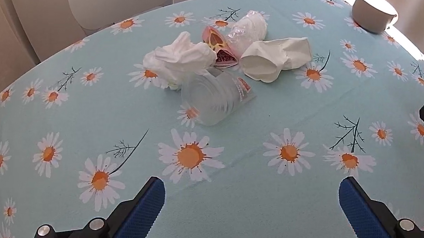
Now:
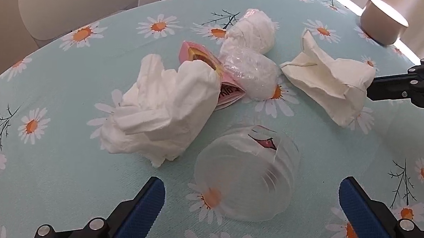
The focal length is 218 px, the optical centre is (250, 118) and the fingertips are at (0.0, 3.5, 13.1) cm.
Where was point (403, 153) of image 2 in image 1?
[359, 113]
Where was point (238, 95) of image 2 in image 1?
[233, 62]
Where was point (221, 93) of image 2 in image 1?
[218, 59]
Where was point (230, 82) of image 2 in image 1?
[228, 53]
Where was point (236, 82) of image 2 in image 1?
[233, 54]
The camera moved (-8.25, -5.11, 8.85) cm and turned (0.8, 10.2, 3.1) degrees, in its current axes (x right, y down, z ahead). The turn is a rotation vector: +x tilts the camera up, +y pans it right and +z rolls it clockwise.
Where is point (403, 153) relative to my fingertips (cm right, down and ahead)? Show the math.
Same point in image 1: (359, 113)
Lens distortion: too large to triangulate
Depth ≈ 20.9 cm
Right of the camera ≈ 18.2 cm
Down from the camera ≈ 4.2 cm
From the fingertips = (right, down, depth) − fingertips = (18.2, 4.2, 20.9) − (0.0, 3.5, 13.1) = (18.2, 0.7, 7.8) cm
Between the fingers? no
